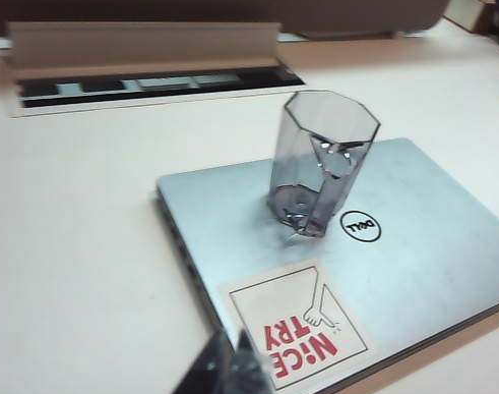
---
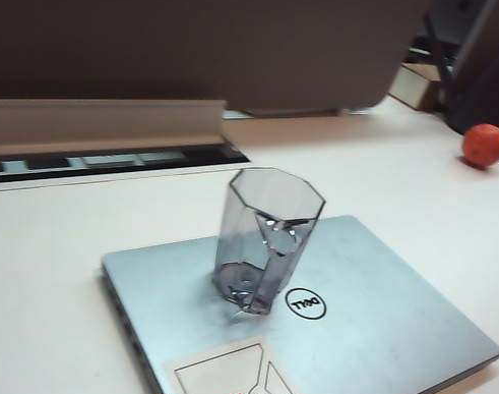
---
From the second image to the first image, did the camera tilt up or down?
down
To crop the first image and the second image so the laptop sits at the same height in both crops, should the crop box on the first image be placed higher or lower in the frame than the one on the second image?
higher
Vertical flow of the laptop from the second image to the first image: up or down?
up
